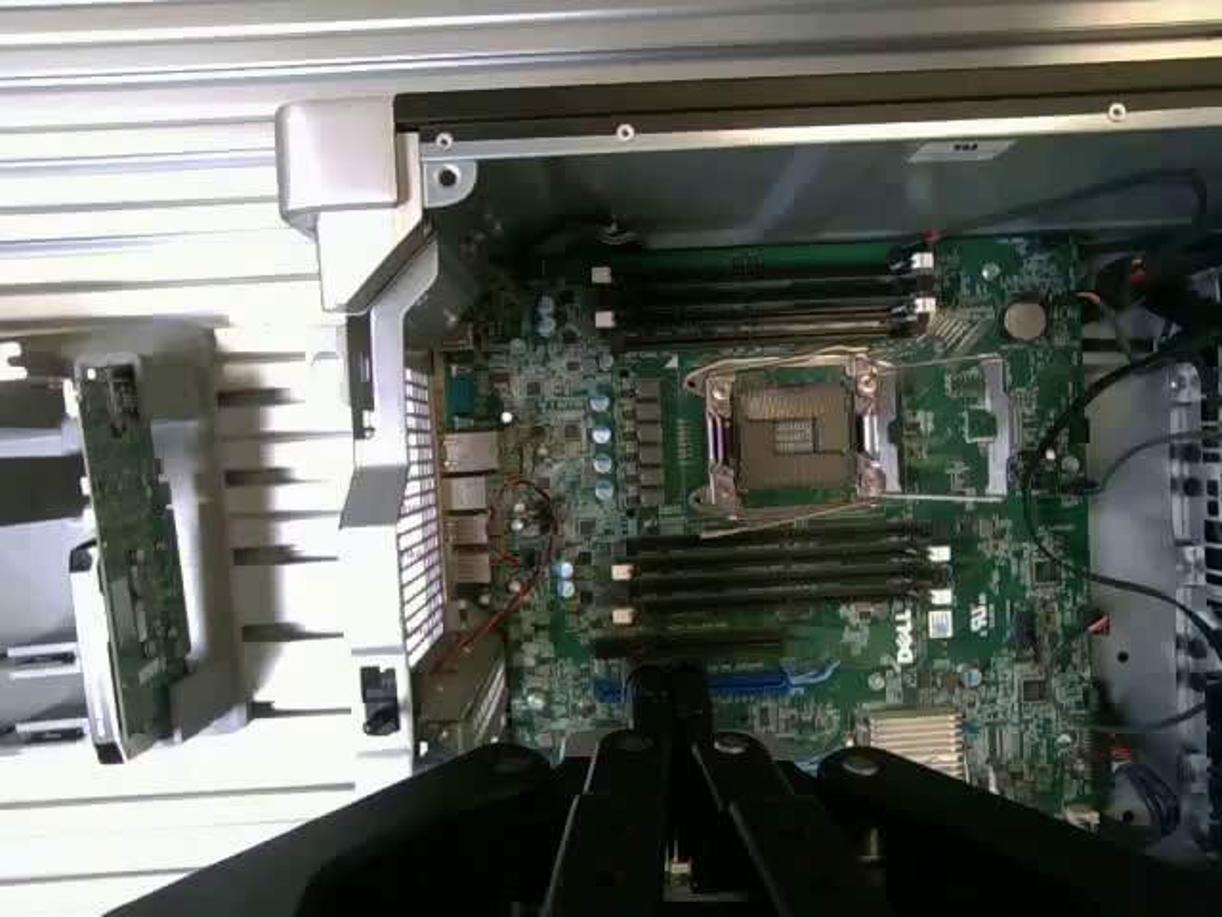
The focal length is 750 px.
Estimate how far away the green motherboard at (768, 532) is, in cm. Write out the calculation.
Actual span: about 26.3 cm
Edge pixels: (471, 541), (1023, 525)
Span in pixels = sqrt((1023 - 471)^2 + (541 - 525)^2) = 552 px
Distance = focal length * actual span / span in pixels = 750 * 26.3 / 552 = 35.7 cm
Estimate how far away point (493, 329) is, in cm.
35.7
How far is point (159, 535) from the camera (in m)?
0.340
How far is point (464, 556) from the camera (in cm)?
34.3
